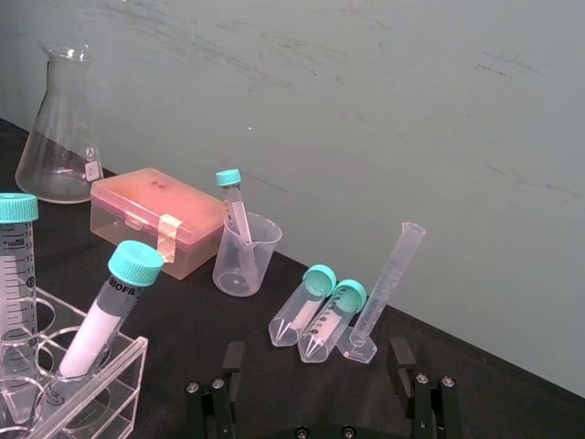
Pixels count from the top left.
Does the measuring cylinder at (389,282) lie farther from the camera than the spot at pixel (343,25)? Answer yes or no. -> No
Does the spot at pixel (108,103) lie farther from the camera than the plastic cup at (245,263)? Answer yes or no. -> Yes
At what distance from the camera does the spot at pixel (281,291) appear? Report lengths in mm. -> 382 mm
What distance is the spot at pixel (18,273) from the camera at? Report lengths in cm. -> 17.2 cm
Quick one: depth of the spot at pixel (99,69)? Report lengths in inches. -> 30.0 in
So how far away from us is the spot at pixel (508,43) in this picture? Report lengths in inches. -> 20.2 in
